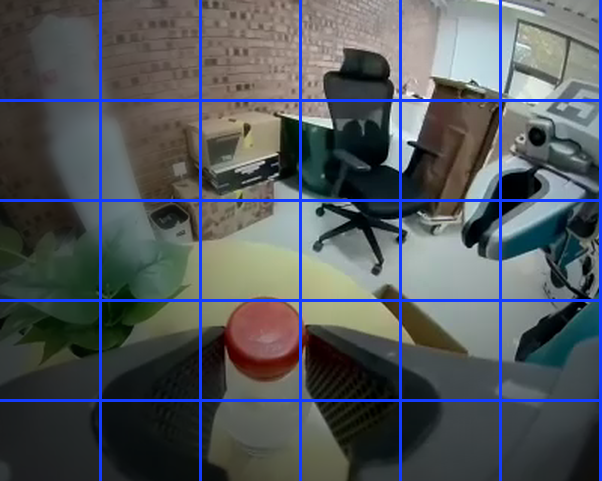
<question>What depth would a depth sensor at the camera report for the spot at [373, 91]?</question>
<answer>About 1.26 m.</answer>
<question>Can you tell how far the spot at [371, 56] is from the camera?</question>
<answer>About 1.14 m.</answer>
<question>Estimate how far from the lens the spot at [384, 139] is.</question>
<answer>About 1.43 m.</answer>
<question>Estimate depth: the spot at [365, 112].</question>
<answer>About 1.31 m.</answer>
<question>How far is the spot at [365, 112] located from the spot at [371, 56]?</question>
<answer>About 0.36 m.</answer>
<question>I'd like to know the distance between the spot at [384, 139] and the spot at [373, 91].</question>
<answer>About 0.32 m.</answer>
